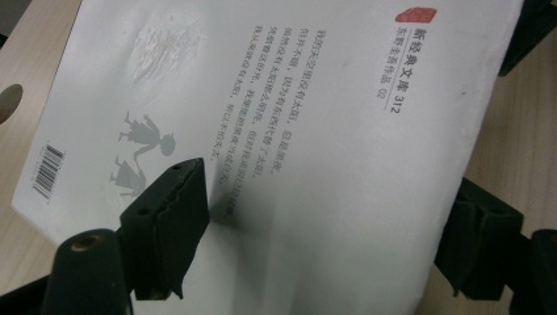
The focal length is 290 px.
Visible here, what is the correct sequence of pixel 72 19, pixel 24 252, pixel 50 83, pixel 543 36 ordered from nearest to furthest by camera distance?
pixel 543 36 < pixel 24 252 < pixel 50 83 < pixel 72 19

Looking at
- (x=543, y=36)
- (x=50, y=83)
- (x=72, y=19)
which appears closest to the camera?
(x=543, y=36)

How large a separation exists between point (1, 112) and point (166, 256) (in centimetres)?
36.7

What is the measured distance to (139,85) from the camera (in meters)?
0.122

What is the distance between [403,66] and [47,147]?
191 mm

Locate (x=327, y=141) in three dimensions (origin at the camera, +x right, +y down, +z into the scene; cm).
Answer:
(1.3, -0.5, 7.7)

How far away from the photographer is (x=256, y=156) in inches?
3.38

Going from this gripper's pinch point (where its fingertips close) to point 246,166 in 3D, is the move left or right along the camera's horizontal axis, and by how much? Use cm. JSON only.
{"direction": "left", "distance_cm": 1.9}

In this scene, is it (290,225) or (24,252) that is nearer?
(290,225)

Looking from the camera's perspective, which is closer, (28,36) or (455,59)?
(455,59)

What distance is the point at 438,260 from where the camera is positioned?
7.4cm

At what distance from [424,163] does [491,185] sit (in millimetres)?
81

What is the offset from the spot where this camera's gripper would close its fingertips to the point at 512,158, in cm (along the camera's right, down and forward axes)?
(9.3, -0.7, 1.0)

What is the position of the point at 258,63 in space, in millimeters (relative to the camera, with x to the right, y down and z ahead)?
(-7, -31, 94)

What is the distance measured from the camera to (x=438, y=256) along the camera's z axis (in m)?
0.074

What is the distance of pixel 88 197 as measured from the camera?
0.135 metres

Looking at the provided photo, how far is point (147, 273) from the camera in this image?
63 millimetres

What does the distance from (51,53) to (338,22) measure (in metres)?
0.336

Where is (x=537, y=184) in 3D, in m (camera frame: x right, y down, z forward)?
(0.107, 0.011, 0.117)

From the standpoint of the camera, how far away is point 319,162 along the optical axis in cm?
7.7

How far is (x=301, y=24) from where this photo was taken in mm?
98

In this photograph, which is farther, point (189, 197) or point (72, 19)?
point (72, 19)

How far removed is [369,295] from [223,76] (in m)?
0.079

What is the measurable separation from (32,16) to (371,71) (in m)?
0.450

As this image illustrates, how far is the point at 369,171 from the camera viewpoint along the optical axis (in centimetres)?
7.1

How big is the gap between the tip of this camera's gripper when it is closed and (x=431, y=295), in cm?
7.2

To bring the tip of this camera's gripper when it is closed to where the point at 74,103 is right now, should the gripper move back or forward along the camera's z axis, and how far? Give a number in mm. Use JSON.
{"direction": "forward", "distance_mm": 41}
